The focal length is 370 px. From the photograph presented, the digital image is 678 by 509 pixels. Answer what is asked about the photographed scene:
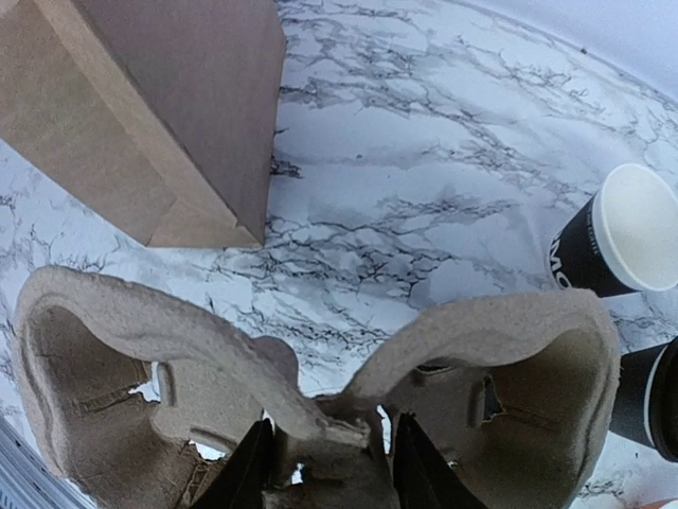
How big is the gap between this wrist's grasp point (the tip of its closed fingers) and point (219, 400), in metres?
0.041

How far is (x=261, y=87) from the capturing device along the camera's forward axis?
0.951 feet

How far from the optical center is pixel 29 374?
8.2 centimetres

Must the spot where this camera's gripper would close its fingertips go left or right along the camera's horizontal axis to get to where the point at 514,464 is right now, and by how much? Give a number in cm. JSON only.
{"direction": "right", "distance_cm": 6.5}

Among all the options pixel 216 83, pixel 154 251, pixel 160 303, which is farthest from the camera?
pixel 154 251

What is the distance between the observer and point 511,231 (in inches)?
11.60

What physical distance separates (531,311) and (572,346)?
0.031 meters

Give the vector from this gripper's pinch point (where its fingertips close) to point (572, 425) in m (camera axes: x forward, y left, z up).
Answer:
(0.000, -0.080, -0.006)

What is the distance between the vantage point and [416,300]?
28.5cm

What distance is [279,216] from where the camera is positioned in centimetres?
31.6

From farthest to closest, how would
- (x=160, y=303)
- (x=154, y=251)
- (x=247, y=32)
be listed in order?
(x=154, y=251) → (x=247, y=32) → (x=160, y=303)

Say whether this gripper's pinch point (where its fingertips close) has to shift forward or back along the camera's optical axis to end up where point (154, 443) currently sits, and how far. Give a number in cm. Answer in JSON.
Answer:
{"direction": "forward", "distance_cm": 2.2}

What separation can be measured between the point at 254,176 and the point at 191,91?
0.118m

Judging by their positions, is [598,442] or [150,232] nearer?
[598,442]

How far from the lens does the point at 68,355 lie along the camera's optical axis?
0.093m

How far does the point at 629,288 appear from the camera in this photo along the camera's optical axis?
181 millimetres

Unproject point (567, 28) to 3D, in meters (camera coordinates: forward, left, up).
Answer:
(0.361, -0.324, 0.305)

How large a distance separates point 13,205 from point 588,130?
0.715 meters

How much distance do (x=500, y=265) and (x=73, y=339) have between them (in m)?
0.297

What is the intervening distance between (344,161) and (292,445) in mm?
279

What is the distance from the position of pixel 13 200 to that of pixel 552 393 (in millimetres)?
578

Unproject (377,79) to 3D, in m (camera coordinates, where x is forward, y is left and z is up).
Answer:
(0.354, -0.050, 0.181)

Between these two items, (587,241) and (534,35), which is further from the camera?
(534,35)

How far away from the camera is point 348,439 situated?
7.7 centimetres

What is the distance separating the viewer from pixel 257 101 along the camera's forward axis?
28.6cm

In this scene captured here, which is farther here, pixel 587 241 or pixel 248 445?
pixel 587 241

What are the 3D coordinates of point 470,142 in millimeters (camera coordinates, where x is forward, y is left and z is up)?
(323, -135, 104)
